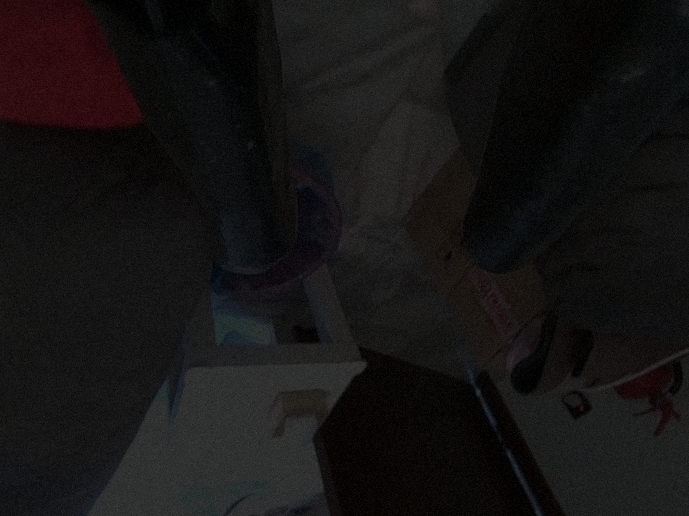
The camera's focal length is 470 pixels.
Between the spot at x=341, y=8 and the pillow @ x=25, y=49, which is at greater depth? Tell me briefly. The more distant is the spot at x=341, y=8.
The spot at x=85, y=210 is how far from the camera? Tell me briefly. 299 millimeters.
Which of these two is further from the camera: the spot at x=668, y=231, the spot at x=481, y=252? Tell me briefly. The spot at x=668, y=231 is the more distant one.
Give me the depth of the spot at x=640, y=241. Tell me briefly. Depth: 516 millimeters.
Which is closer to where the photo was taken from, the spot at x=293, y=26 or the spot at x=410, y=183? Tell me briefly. The spot at x=293, y=26 sits closer.
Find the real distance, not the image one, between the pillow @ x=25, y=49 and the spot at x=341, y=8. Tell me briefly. Around 630 millimeters, point to point.
